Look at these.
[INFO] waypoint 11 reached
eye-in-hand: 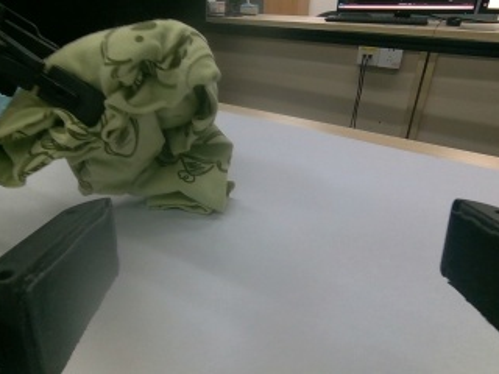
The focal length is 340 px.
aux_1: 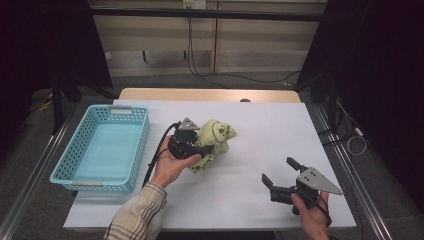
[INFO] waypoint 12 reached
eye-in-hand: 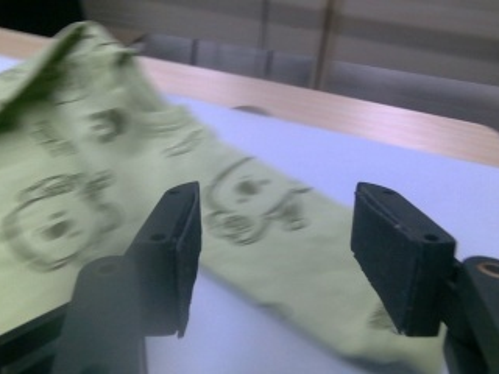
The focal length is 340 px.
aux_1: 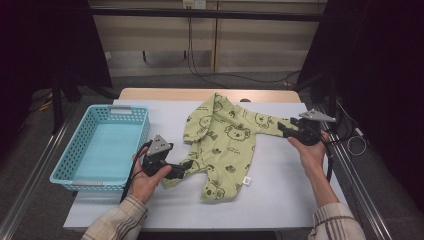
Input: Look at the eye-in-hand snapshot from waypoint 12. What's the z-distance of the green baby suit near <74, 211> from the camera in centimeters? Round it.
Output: Approx. 22 centimetres.
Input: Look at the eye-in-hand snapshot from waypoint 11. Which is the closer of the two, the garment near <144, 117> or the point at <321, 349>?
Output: The point at <321, 349>.
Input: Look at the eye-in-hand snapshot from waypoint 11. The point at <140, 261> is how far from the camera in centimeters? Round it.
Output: Approx. 24 centimetres.
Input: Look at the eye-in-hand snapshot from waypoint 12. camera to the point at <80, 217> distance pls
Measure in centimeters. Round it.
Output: Approx. 22 centimetres.
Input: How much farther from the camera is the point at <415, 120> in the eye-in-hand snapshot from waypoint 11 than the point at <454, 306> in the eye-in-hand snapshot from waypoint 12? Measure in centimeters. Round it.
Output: 133 centimetres.
